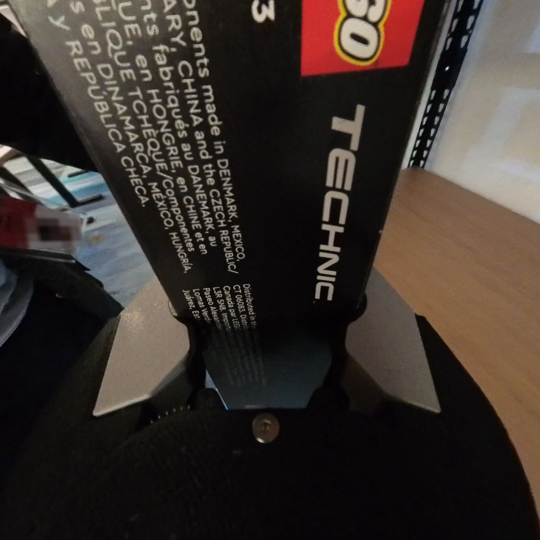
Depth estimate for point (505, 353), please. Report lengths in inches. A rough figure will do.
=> 14 in
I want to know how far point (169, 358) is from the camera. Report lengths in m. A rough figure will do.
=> 0.07 m
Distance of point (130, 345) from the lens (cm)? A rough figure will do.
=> 7 cm
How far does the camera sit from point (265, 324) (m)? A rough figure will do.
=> 0.09 m
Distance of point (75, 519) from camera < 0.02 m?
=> No
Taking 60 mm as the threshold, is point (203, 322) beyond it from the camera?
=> Yes
